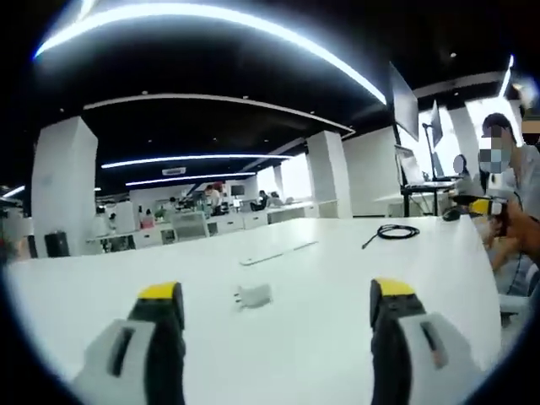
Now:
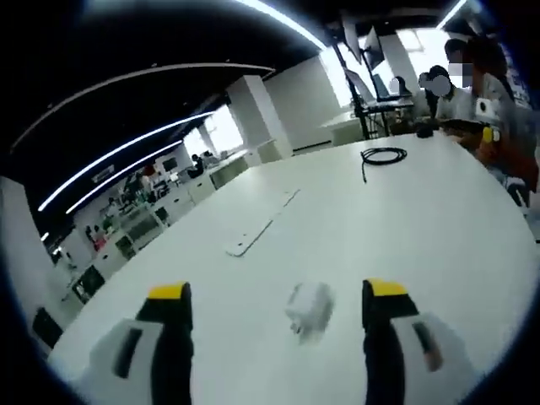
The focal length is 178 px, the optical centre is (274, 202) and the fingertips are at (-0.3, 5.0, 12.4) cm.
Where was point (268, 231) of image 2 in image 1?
[273, 258]
